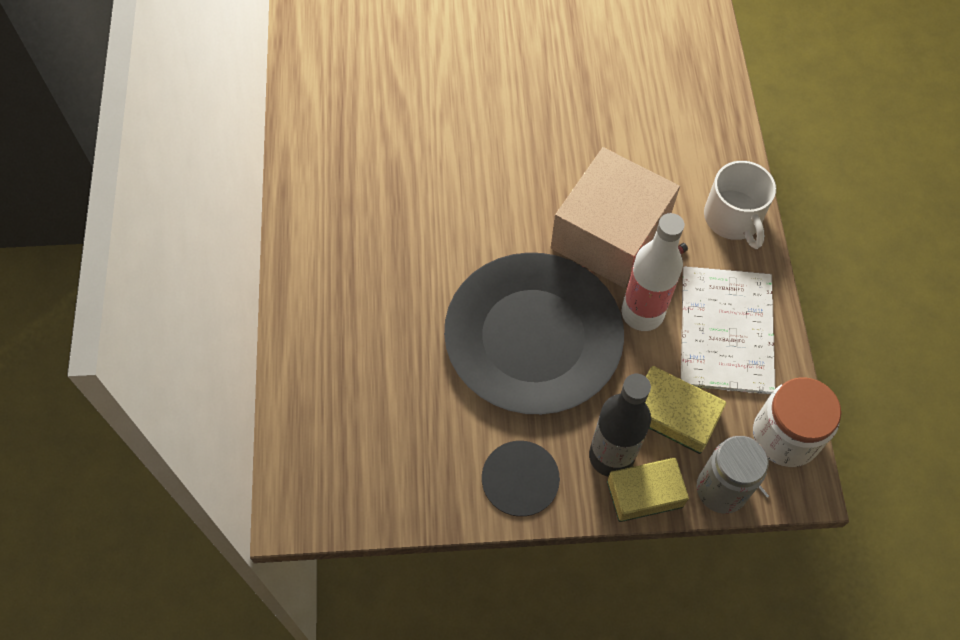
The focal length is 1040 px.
(1) The plate @ (534, 333) is how far from the camera? No need to be exact. Don't use digits.
Solution: one hundred forty-three centimetres
(2) How distant is the box @ (612, 215) from the plate @ (534, 333)? No need to be exact. Don't use digits.
Solution: nineteen centimetres
(3) How much distance separates the camera from point (591, 370)? No need to be exact. Don't use digits.
Solution: one hundred forty centimetres
(4) How far away does the sponge @ (647, 489) sit from the point where this was shot? No need to be exact. Don't use digits.
Solution: one hundred thirty centimetres
(5) Which lies at a shorter distance from the camera: the book @ (727, 330) or point (954, 556)?
Solution: the book @ (727, 330)
(6) depth check: the box @ (612, 215) beyond point (312, 14)?
Solution: no
(7) How far is point (573, 312) from where the picture was taken? No need to be exact. Don't use digits.
Solution: one hundred forty-five centimetres
